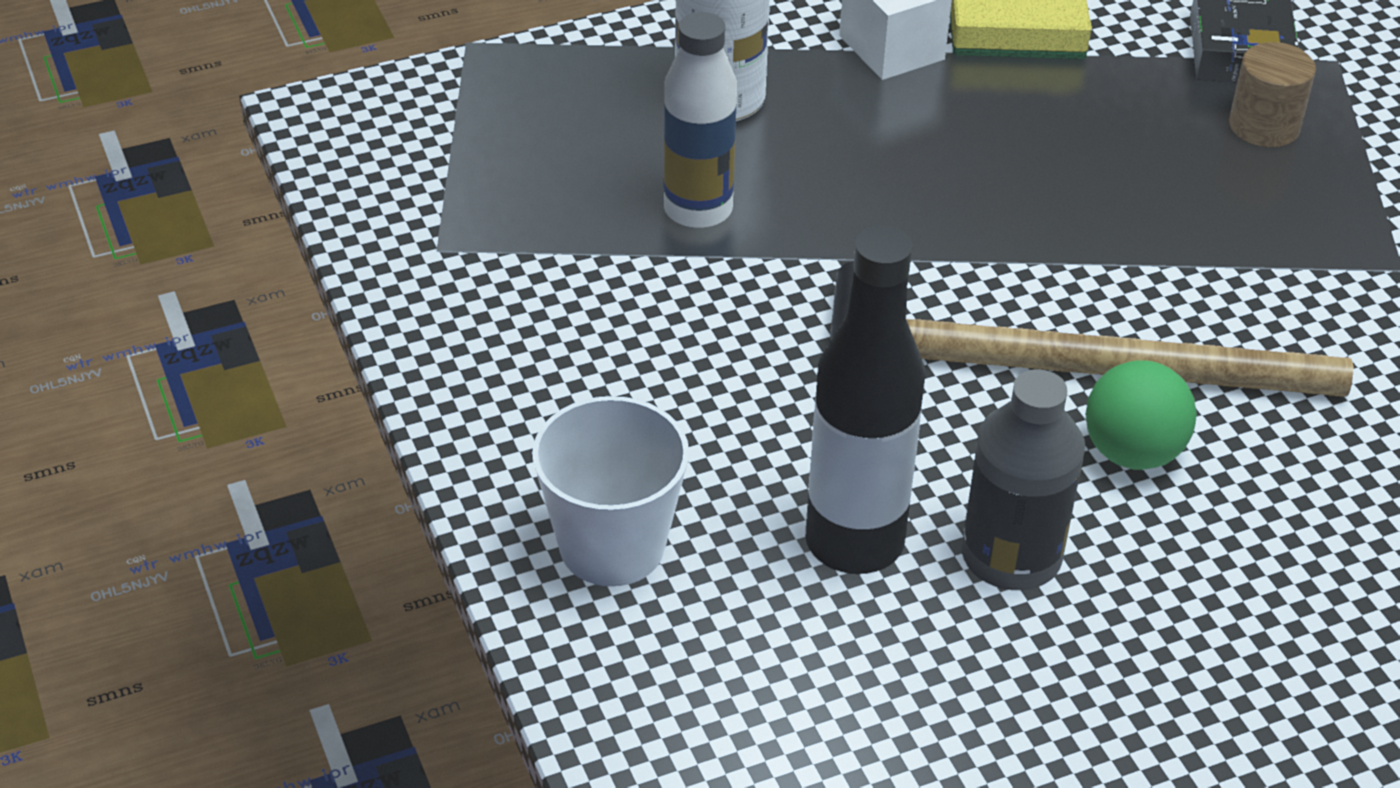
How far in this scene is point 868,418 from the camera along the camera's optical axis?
1.243 meters

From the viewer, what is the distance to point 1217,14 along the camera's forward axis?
1692 mm

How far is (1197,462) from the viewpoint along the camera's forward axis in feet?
4.607

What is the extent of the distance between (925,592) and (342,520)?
3.487ft

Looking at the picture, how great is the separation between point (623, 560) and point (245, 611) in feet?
3.187

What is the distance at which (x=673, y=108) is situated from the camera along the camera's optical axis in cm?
149.0

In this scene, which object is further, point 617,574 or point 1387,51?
point 1387,51

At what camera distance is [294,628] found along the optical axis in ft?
7.121

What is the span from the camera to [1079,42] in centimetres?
168.4

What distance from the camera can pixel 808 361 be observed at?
1462 mm

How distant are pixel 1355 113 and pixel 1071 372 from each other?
14.36 inches

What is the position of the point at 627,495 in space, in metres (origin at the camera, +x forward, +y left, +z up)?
(1.358, 0.043, -0.061)

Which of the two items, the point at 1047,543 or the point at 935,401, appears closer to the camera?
the point at 1047,543

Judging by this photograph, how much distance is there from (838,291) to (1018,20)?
32.5cm

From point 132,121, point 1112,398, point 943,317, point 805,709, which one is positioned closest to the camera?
point 805,709

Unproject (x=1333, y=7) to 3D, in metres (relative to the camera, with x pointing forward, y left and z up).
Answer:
(1.751, -0.489, 0.298)

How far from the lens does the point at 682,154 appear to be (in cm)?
151.1
